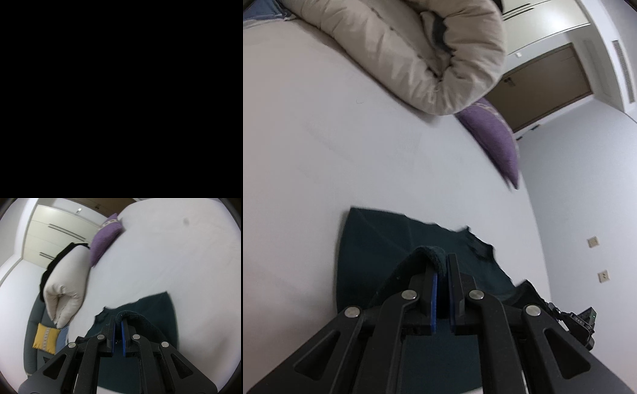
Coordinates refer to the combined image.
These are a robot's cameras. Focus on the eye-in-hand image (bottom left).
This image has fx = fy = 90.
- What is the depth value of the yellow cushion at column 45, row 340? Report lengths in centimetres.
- The camera is 92.7 cm from the yellow cushion at column 45, row 340.
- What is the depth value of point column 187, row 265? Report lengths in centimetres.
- The camera is 17.2 cm from point column 187, row 265.
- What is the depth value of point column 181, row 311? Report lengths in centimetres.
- The camera is 15.9 cm from point column 181, row 311.
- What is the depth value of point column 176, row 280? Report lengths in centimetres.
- The camera is 18.8 cm from point column 176, row 280.
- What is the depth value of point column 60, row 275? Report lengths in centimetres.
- The camera is 59.0 cm from point column 60, row 275.
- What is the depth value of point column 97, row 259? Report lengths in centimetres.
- The camera is 73.9 cm from point column 97, row 259.
